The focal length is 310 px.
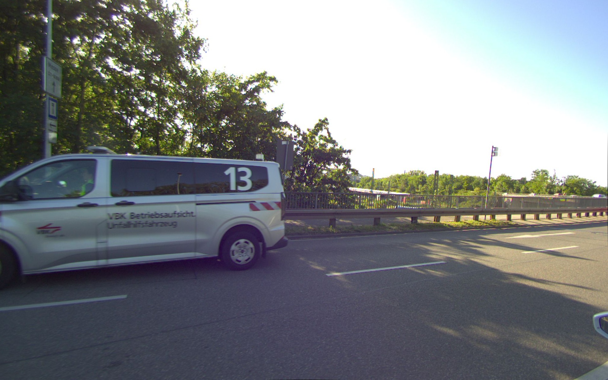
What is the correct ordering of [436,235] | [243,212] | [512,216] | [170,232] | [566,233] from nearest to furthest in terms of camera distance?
1. [170,232]
2. [243,212]
3. [436,235]
4. [566,233]
5. [512,216]

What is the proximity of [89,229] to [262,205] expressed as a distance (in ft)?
8.70

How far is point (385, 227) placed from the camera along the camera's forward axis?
11.1 m

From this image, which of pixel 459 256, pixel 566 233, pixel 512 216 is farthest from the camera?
pixel 512 216

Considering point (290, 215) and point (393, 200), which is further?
point (393, 200)

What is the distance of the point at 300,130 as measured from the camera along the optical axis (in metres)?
16.2

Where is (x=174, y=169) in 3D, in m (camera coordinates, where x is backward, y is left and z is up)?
(-5.21, 2.19, 0.36)

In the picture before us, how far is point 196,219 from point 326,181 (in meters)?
12.2

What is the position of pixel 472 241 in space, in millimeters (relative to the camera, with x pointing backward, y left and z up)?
(-9274, -4944, -1408)

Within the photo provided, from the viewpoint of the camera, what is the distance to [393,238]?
938 centimetres

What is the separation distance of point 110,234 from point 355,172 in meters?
16.2

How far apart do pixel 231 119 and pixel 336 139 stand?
8.93 metres

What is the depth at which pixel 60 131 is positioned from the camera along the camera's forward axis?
10.4 metres

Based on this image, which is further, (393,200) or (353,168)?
(353,168)

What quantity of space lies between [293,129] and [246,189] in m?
11.1

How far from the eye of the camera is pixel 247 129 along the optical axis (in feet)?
39.5

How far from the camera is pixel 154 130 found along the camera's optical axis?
13668mm

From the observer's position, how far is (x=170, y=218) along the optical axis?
16.5 ft

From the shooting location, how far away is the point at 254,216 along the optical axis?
18.4ft

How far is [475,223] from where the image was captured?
13.5 metres

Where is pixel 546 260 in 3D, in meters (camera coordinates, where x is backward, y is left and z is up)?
(-7.04, -5.42, -1.48)

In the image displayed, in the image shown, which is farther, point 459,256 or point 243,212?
point 459,256

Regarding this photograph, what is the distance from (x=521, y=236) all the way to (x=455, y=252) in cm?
483
